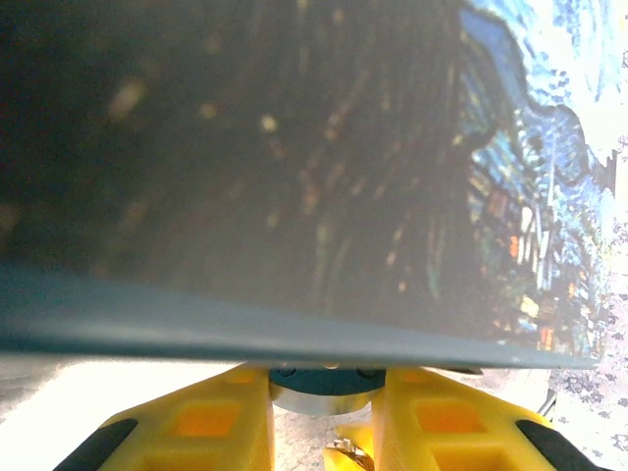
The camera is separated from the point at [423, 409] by 2.7 inches.
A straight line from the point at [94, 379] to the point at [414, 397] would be 3.3 inches long.
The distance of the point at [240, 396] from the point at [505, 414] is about 1.8 inches.
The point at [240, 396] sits 2.8 inches from the camera.
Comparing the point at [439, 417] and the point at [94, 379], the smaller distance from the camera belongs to the point at [439, 417].
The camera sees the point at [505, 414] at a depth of 2.5 inches.
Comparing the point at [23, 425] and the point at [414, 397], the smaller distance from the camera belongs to the point at [414, 397].
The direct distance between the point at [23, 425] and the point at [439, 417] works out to 3.8 inches.
